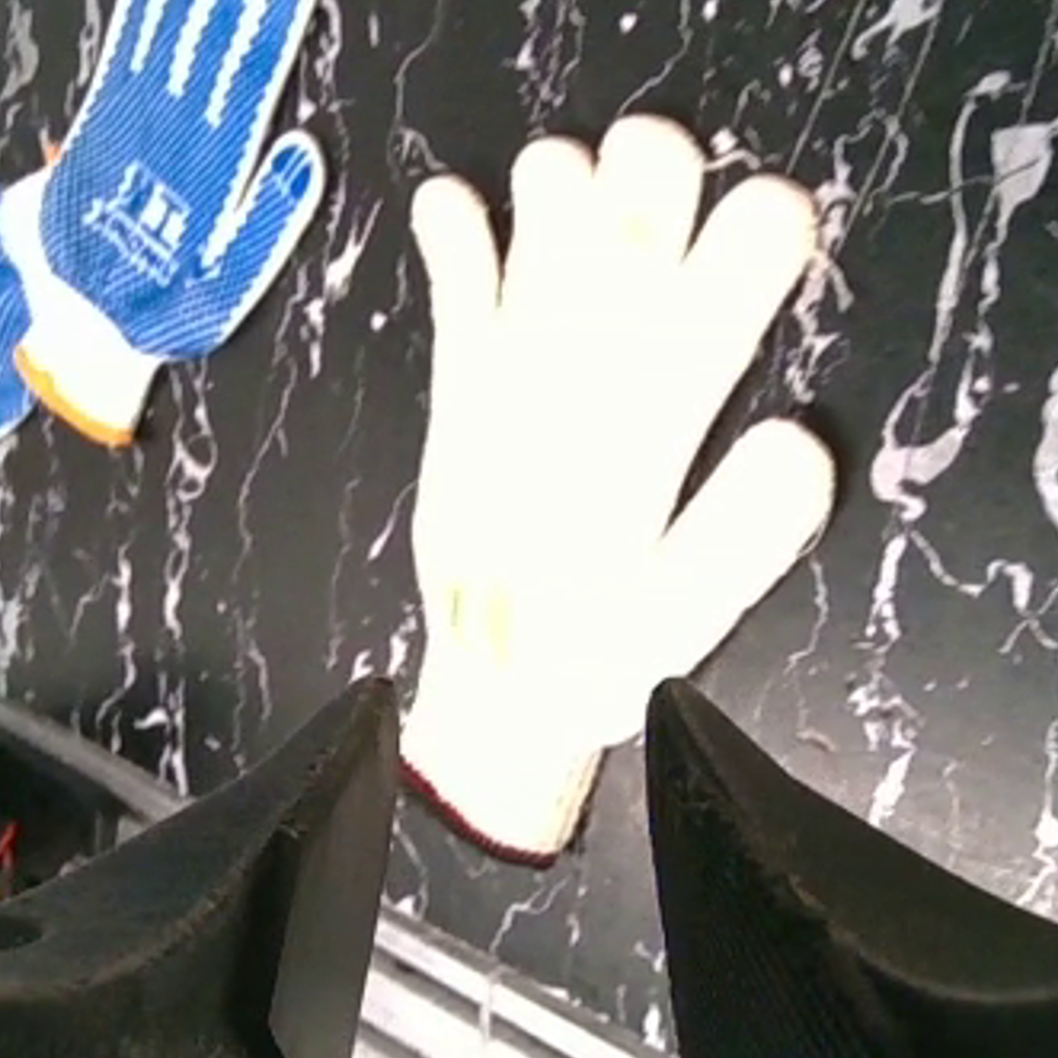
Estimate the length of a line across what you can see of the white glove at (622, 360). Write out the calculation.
True size ≈ 17.4 cm
Endpoints: (616, 741), (627, 118)
Size in the image = √((627 − 616)² + (741 − 118)²) = 623 px
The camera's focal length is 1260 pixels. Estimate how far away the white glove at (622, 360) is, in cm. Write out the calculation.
Depth = focal length × true size ÷ size in the image = 1260 × 17.4 ÷ 623 = 35.2 cm
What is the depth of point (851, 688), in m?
0.322
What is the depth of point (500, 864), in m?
0.400
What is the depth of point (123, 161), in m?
0.493
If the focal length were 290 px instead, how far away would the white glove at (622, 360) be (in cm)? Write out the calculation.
Depth = focal length × true size ÷ size in the image = 290 × 17.4 ÷ 623 = 8.1 cm
